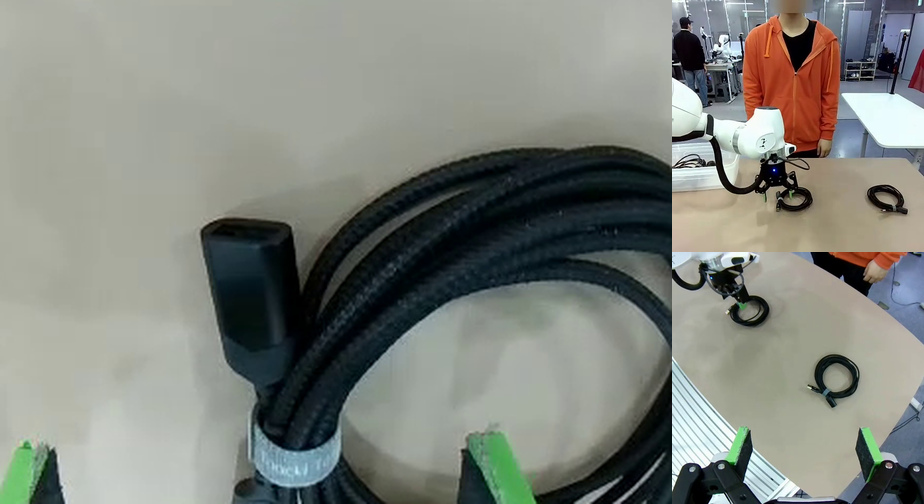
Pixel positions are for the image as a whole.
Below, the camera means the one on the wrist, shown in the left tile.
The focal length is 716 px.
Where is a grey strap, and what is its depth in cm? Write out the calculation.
Position in the image: (288, 457)
Edge pixels: (251, 454), (338, 460)
Apparent size = √((338 - 251)² + (460 - 454)²) = 87 px
Physical size ≈ 1.8 cm
Depth = focal length × physical size / apparent size = 716 × 1.8 / 87 = 14.8 cm
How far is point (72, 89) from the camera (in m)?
0.125
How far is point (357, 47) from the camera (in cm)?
12.6
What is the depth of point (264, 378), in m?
0.141
